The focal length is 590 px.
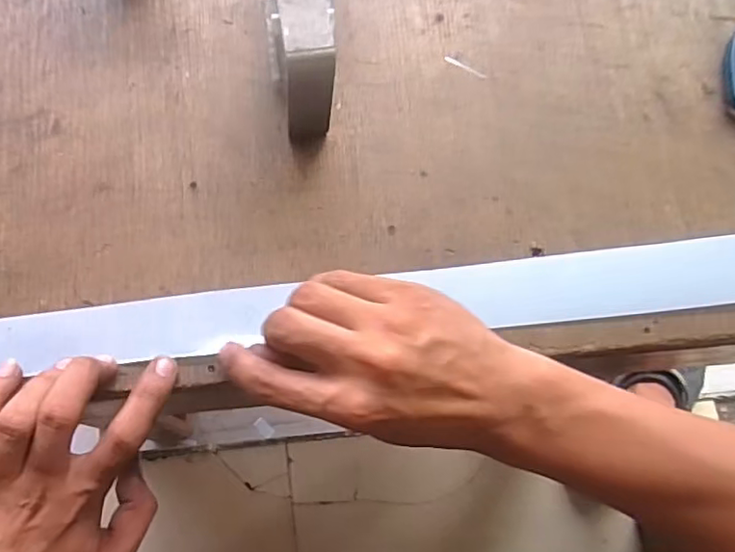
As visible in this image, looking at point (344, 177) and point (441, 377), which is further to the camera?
point (344, 177)

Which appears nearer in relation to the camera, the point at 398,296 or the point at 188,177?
the point at 398,296

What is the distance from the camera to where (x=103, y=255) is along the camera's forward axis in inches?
13.17

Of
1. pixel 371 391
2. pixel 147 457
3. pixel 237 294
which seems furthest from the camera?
pixel 147 457

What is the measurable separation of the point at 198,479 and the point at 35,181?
0.525m

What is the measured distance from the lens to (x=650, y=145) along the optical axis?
0.400m

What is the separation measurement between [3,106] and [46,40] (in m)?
0.053

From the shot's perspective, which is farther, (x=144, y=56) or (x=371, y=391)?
(x=144, y=56)

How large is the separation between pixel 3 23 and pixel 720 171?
0.469m

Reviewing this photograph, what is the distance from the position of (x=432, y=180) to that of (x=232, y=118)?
0.130 m

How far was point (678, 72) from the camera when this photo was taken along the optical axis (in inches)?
16.51

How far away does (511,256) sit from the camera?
365 mm

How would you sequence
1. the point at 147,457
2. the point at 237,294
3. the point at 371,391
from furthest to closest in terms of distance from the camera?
the point at 147,457, the point at 237,294, the point at 371,391

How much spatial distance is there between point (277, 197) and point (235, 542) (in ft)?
1.843

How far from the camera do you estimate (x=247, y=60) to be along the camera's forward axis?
1.256 ft

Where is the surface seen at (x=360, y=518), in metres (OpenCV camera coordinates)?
(-0.009, 0.320, 0.760)

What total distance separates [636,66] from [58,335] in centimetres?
40.3

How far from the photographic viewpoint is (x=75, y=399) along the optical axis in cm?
27.8

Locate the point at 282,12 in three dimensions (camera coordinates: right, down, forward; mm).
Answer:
(-44, -135, 308)

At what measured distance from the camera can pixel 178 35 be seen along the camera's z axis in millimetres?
384

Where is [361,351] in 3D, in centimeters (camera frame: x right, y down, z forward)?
(-0.3, 3.4, 26.2)

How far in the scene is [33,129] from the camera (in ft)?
1.153

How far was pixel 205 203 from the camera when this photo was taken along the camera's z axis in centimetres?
35.1
